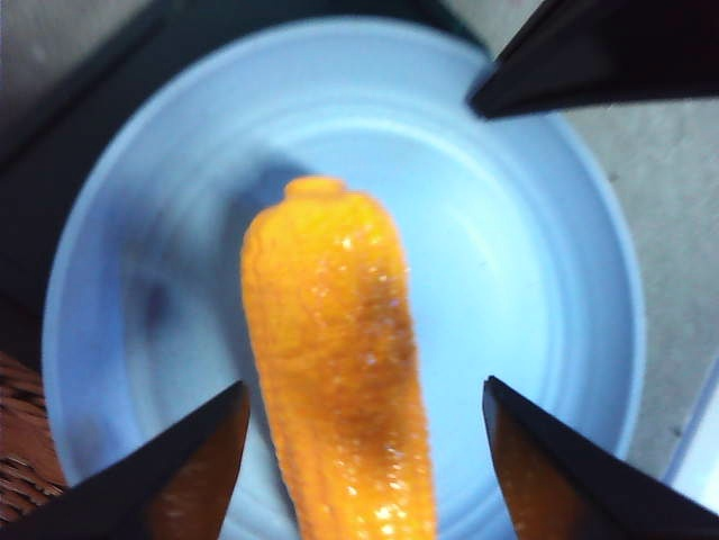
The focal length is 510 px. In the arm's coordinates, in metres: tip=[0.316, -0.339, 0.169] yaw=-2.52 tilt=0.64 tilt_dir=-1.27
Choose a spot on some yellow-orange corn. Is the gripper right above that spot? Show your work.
Yellow-orange corn: at (337, 361)
Going straight down, the gripper lands at: (348, 394)
Gap right in the image ≈ -0.004 m
Gap up in the image ≈ 0.009 m
Image right, in the arm's axes = (cos(yaw), sin(yaw)) = (cos(-2.52), sin(-2.52)) = (-0.813, -0.582)
Image up, in the arm's axes = (-sin(yaw), cos(yaw)) = (0.582, -0.813)
Move = gap right × image right + gap up × image up = -0.004 × (-0.813, -0.582) + 0.009 × (0.582, -0.813) = (0.008, -0.005) m
Target = tip + move = (0.316, -0.339) + (0.008, -0.005) = (0.324, -0.344) m
Distance to move = √(0.008² + (-0.005)²) = 0.009 m
Lined up (within 0.02 m)? 0.009 < 0.02, so yes
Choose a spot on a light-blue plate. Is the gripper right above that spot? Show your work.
Light-blue plate: at (528, 280)
Going straight down, the gripper lands at: (348, 394)
Gap right in the image ≈ 0.114 m
Gap up in the image ≈ 0.059 m
Image right, in the arm's axes = (cos(yaw), sin(yaw)) = (cos(-2.52), sin(-2.52)) = (-0.813, -0.582)
Image up, in the arm's axes = (-sin(yaw), cos(yaw)) = (0.582, -0.813)
Move = gap right × image right + gap up × image up = 0.114 × (-0.813, -0.582) + 0.059 × (0.582, -0.813) = (-0.058, -0.114) m
Target = tip + move = (0.316, -0.339) + (-0.058, -0.114) = (0.258, -0.453) m
Distance to move = √((-0.058)² + (-0.114)²) = 0.128 m
Lined up (within 0.02 m)? 0.128 ≥ 0.02, so no
